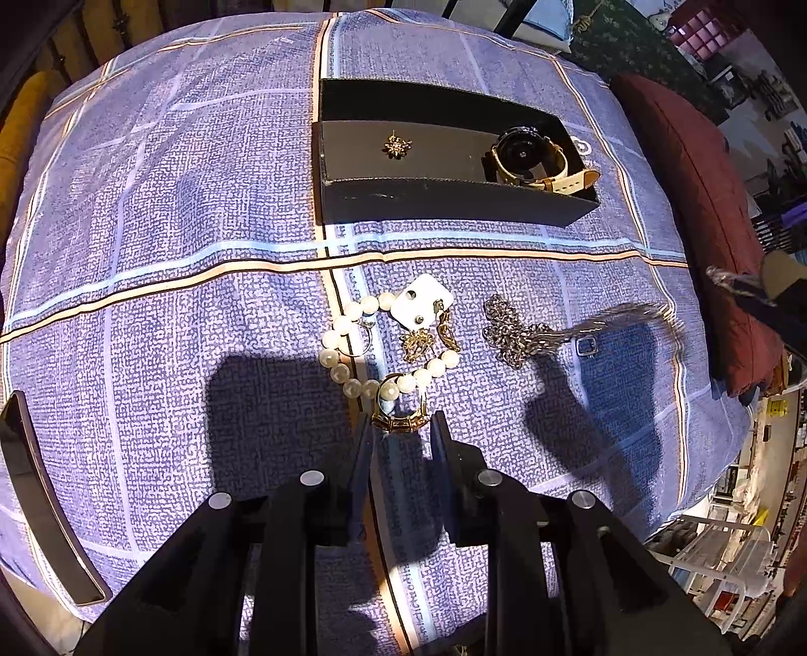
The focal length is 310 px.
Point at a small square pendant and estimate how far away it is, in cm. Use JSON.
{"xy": [585, 346], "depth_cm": 20.6}
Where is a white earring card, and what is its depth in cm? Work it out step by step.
Pixel: (421, 303)
Edge pixels: (401, 324), (440, 283)
Size in pixels = sqrt((440 - 401)^2 + (324 - 283)^2) = 57 px
Actual size ≈ 3.1 cm
Depth = focal length * actual size / size in pixels = 310 * 3.1 / 57 = 16.9 cm
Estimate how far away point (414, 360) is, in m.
0.173
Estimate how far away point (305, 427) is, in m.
0.151
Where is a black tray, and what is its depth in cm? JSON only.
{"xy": [454, 202], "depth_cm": 17.8}
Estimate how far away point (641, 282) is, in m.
0.230
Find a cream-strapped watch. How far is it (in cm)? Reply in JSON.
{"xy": [530, 152], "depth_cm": 20.0}
